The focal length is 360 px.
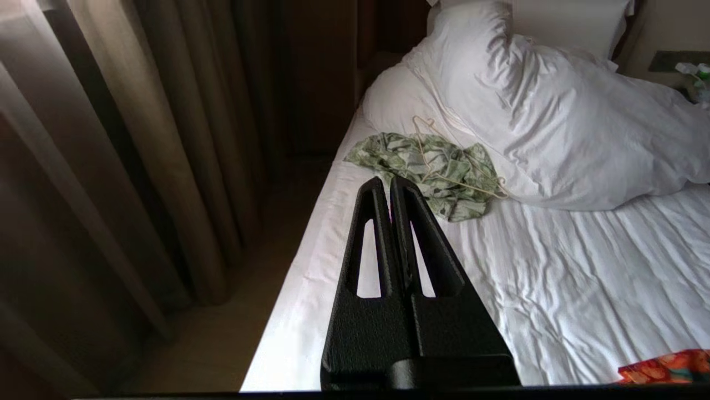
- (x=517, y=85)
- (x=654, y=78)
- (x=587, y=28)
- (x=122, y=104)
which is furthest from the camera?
(x=654, y=78)

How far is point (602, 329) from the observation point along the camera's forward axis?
0.72 meters

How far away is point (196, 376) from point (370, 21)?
4.885 feet

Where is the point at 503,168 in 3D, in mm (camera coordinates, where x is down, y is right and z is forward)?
(-101, 424, 1012)

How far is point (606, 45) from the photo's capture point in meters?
1.34

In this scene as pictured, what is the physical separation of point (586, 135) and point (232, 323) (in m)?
1.30

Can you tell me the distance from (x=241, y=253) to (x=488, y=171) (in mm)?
1068

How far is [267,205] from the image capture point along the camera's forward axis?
188.2 centimetres

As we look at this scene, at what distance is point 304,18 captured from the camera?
5.771ft

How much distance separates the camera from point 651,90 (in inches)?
39.33

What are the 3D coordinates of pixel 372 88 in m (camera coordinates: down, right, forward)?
(-0.433, 0.066, 1.340)

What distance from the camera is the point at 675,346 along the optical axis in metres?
0.68

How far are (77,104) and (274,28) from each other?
1288 mm

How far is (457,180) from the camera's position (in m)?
1.03

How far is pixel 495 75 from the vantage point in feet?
3.21

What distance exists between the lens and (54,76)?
2.238 ft

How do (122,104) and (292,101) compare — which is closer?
(122,104)

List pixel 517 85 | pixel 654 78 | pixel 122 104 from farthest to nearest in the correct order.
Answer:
pixel 654 78 > pixel 517 85 > pixel 122 104

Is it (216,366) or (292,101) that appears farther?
(292,101)

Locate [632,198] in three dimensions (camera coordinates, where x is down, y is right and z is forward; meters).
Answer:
(-0.017, 0.780, 0.991)

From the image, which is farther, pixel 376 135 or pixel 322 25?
pixel 322 25

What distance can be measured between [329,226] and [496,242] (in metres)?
0.44

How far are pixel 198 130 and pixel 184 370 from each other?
80.4 centimetres
